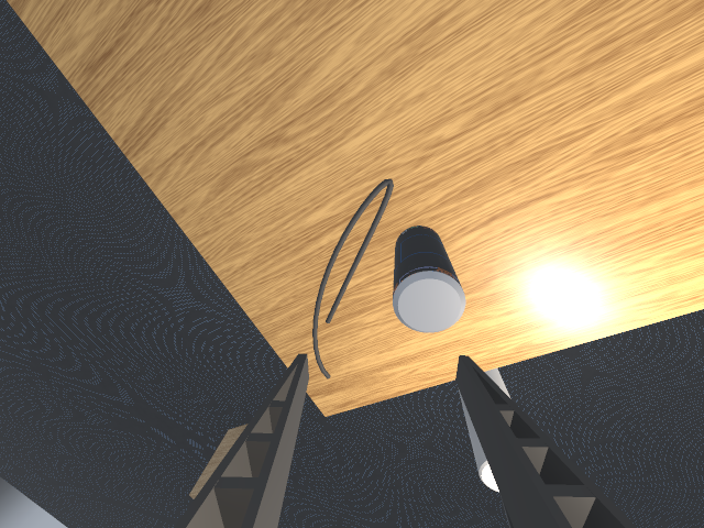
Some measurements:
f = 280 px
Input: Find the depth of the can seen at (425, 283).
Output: 19.9 cm
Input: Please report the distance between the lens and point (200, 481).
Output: 151.3 cm
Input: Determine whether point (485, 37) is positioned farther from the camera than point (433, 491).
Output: No
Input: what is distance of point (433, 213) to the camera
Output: 31.0 cm
